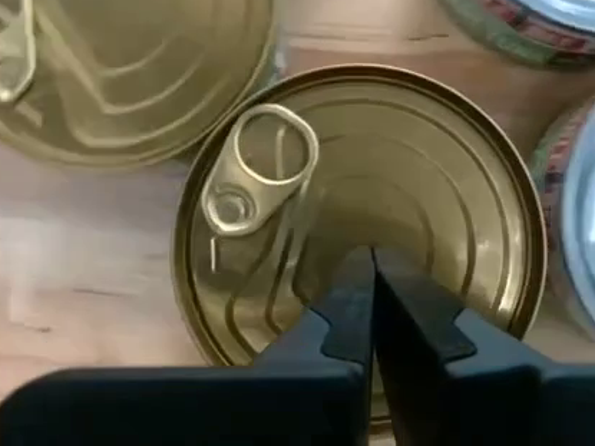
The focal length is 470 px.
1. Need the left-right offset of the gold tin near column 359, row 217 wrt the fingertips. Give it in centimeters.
That's 0.4 centimeters left.
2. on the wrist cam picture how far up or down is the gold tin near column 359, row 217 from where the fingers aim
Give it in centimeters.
Offset is 1.3 centimeters up.
